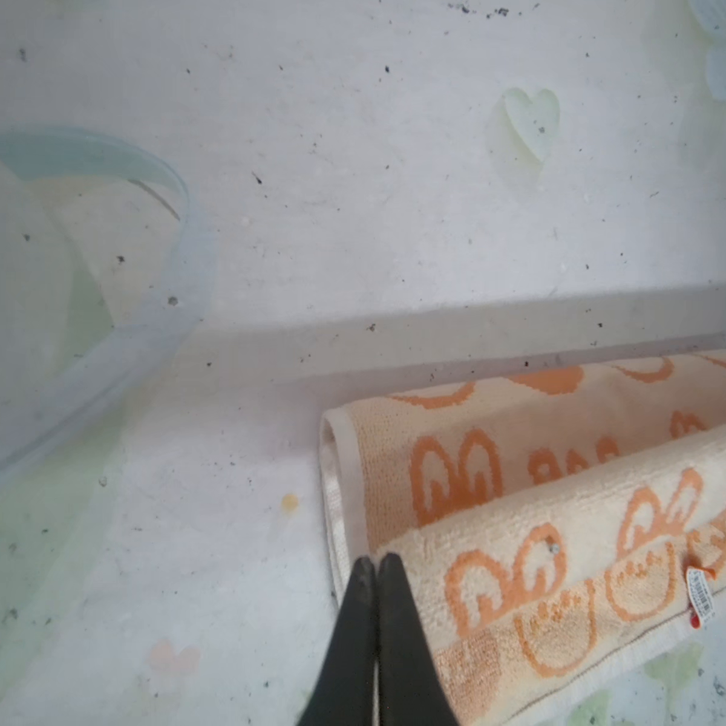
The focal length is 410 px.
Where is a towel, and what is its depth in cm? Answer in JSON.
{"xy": [540, 500], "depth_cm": 12.1}
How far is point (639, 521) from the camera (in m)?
0.14
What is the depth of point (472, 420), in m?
0.15
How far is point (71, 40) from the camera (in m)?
0.13
